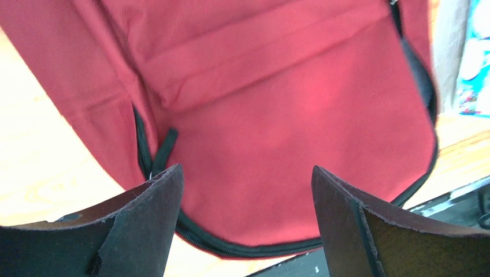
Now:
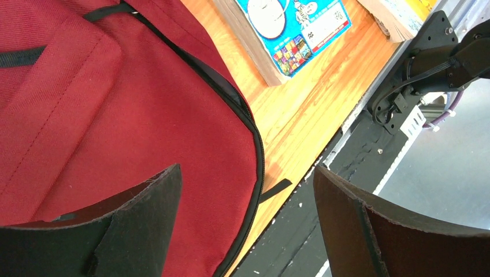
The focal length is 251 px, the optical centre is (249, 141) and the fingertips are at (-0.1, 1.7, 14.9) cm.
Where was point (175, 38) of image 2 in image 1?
[410, 35]
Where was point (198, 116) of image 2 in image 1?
[393, 98]
